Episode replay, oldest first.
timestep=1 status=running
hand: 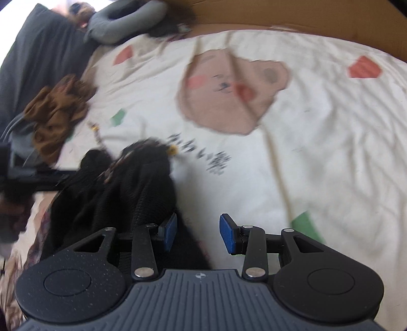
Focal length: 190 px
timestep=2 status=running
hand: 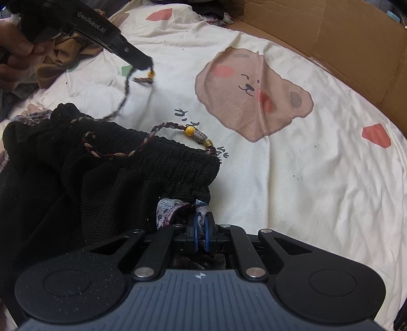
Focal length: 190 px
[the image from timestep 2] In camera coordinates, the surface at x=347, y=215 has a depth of 15.7 cm.
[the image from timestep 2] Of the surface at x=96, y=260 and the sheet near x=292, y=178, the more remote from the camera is the sheet near x=292, y=178.
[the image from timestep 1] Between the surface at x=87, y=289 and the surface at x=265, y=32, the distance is 44.9 cm.
